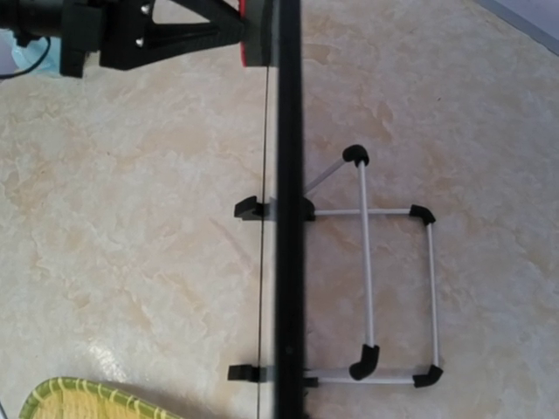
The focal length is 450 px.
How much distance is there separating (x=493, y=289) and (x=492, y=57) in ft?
0.85

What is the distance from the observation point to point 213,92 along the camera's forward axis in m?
0.50

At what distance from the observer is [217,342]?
1.276ft

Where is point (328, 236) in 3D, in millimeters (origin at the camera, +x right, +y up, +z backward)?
(49, -25, -408)

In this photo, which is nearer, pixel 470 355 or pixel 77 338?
pixel 470 355

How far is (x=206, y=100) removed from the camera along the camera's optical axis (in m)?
0.50

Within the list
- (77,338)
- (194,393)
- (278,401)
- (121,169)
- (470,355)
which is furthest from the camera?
(121,169)

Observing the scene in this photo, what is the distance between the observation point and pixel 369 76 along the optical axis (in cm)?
46.8

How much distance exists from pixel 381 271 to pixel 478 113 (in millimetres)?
194

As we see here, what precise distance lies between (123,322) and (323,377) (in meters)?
0.20

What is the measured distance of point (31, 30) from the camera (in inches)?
9.22

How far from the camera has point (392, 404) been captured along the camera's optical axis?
0.34m

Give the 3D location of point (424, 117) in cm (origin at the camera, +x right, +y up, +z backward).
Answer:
(15.2, 9.4, -43.7)

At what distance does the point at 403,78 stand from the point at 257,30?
246 millimetres

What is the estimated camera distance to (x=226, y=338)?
0.39 m

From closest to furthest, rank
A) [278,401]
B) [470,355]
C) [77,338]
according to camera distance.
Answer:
[278,401] < [470,355] < [77,338]

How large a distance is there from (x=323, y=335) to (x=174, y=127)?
27.9 centimetres

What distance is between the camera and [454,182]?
404mm

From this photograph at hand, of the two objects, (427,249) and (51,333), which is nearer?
(427,249)

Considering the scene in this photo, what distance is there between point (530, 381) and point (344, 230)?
0.21 meters

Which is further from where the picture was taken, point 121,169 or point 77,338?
point 121,169

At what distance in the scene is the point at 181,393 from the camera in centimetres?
37.7

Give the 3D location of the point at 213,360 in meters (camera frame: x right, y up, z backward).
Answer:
(-0.055, -0.134, -0.383)
